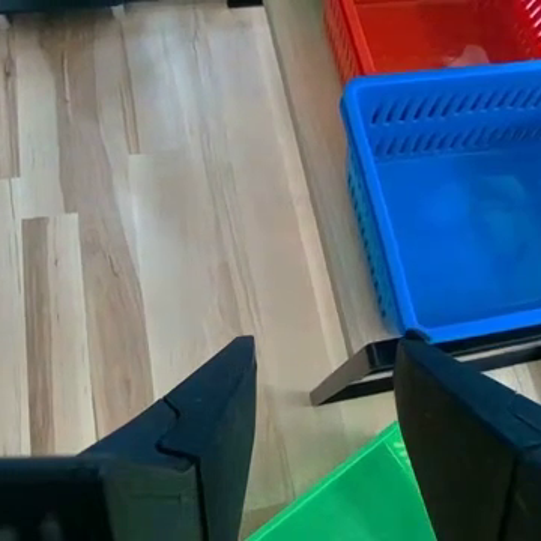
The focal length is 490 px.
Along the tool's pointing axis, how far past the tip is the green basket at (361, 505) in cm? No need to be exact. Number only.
17
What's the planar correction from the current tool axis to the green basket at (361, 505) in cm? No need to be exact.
right: 4, down: 23
